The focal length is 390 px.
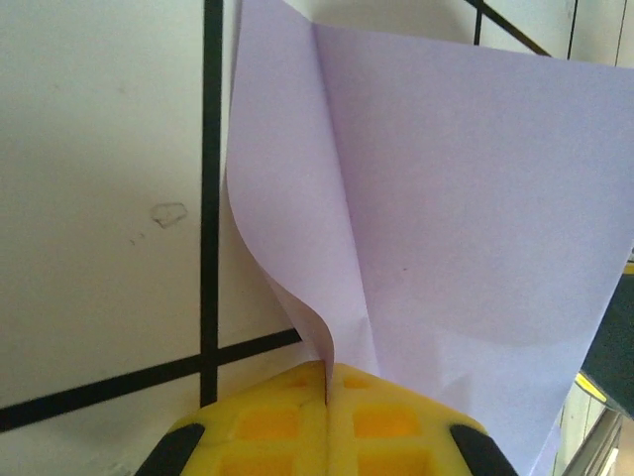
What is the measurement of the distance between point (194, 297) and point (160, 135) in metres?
0.031

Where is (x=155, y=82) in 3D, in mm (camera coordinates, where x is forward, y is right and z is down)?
(65, -27, -26)

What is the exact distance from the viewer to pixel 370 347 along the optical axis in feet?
0.367

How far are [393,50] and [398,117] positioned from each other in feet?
0.048

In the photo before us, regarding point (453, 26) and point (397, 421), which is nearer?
point (397, 421)

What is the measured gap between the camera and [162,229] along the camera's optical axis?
70 mm

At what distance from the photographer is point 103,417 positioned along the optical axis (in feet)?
0.220

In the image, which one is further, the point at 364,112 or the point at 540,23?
the point at 540,23

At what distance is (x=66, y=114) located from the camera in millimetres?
57

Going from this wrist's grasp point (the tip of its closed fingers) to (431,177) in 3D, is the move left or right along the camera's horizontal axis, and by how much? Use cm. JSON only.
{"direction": "right", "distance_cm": 2.7}

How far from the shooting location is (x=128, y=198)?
2.56 inches

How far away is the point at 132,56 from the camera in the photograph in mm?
62

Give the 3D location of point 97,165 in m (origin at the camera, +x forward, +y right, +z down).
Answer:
(0.061, -0.034, -0.012)

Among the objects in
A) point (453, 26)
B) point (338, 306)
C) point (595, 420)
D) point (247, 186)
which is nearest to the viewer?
point (247, 186)

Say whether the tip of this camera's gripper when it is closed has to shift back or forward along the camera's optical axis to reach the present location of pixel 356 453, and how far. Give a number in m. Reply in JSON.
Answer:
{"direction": "back", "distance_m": 0.037}

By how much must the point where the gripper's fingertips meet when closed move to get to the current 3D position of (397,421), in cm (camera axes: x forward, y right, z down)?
(-2.2, 1.4, -0.1)

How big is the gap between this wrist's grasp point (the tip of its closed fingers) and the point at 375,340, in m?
0.025

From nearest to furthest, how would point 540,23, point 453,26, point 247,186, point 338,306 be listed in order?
point 247,186 → point 338,306 → point 453,26 → point 540,23

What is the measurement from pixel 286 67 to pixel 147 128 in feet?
0.110

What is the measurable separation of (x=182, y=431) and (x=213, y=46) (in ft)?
0.219

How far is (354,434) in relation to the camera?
2.44 inches

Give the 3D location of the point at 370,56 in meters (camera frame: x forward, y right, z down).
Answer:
(0.088, 0.013, -0.042)

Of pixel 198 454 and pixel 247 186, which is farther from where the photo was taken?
pixel 247 186

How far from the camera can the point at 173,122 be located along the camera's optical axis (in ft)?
0.224

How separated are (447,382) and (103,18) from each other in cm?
11.6

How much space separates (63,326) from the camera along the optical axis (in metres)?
0.061

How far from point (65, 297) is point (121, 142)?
0.085 feet
